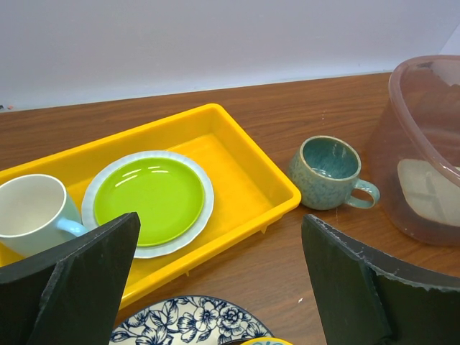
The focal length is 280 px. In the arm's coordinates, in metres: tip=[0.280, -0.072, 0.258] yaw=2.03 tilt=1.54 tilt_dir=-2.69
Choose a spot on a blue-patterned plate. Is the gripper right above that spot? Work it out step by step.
Blue-patterned plate: pixel (203, 320)
Going straight down, the gripper lands at: (212, 316)
Gap right in the picture ~ -0.009 m
Gap up in the picture ~ -0.003 m
Picture right, in the arm's axes = (cos(yaw), sin(yaw)) = (cos(2.03), sin(2.03)) = (-0.443, 0.896)
Picture up, in the arm's axes = (-sin(yaw), cos(yaw)) = (-0.896, -0.443)
Move = gap right * picture right + gap up * picture up = -0.009 * (-0.443, 0.896) + (-0.003) * (-0.896, -0.443) = (0.007, -0.007) m
Target = tip + move = (0.280, -0.072) + (0.007, -0.007) = (0.287, -0.079) m
Distance to move = sqrt(0.007**2 + (-0.007)**2) = 0.010 m
Lined up (within 0.02 m)? 0.010 < 0.02, so yes
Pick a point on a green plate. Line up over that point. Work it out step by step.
Green plate: pixel (159, 188)
Going straight down, the gripper lands at: (212, 316)
Gap right in the picture ~ -0.088 m
Gap up in the picture ~ 0.183 m
Picture right, in the arm's axes = (cos(yaw), sin(yaw)) = (cos(2.03), sin(2.03)) = (-0.443, 0.896)
Picture up, in the arm's axes = (-sin(yaw), cos(yaw)) = (-0.896, -0.443)
Move = gap right * picture right + gap up * picture up = -0.088 * (-0.443, 0.896) + 0.183 * (-0.896, -0.443) = (-0.125, -0.160) m
Target = tip + move = (0.280, -0.072) + (-0.125, -0.160) = (0.155, -0.232) m
Distance to move = sqrt((-0.125)**2 + (-0.160)**2) = 0.203 m
Lined up already (within 0.02 m)? 0.203 >= 0.02, so no
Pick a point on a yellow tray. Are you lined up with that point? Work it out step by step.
Yellow tray: pixel (254, 193)
Going straight down, the gripper lands at: (212, 316)
Gap right in the picture ~ 0.062 m
Gap up in the picture ~ 0.198 m
Picture right, in the arm's axes = (cos(yaw), sin(yaw)) = (cos(2.03), sin(2.03)) = (-0.443, 0.896)
Picture up, in the arm's axes = (-sin(yaw), cos(yaw)) = (-0.896, -0.443)
Move = gap right * picture right + gap up * picture up = 0.062 * (-0.443, 0.896) + 0.198 * (-0.896, -0.443) = (-0.205, -0.032) m
Target = tip + move = (0.280, -0.072) + (-0.205, -0.032) = (0.075, -0.104) m
Distance to move = sqrt((-0.205)**2 + (-0.032)**2) = 0.207 m
Lined up (within 0.02 m)? 0.207 >= 0.02, so no
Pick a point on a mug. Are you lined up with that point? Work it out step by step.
Mug: pixel (325, 168)
Going straight down, the gripper lands at: (212, 316)
Gap right in the picture ~ 0.185 m
Gap up in the picture ~ 0.242 m
Picture right, in the arm's axes = (cos(yaw), sin(yaw)) = (cos(2.03), sin(2.03)) = (-0.443, 0.896)
Picture up, in the arm's axes = (-sin(yaw), cos(yaw)) = (-0.896, -0.443)
Move = gap right * picture right + gap up * picture up = 0.185 * (-0.443, 0.896) + 0.242 * (-0.896, -0.443) = (-0.299, 0.059) m
Target = tip + move = (0.280, -0.072) + (-0.299, 0.059) = (-0.019, -0.013) m
Distance to move = sqrt((-0.299)**2 + 0.059**2) = 0.305 m
Lined up (within 0.02 m)? 0.305 >= 0.02, so no
